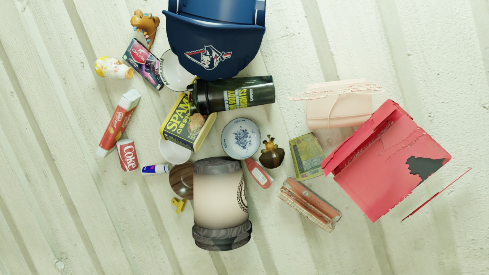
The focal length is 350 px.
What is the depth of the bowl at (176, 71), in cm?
95.6
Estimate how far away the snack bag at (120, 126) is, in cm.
106.3
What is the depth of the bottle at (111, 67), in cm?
102.3
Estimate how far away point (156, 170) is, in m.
1.076
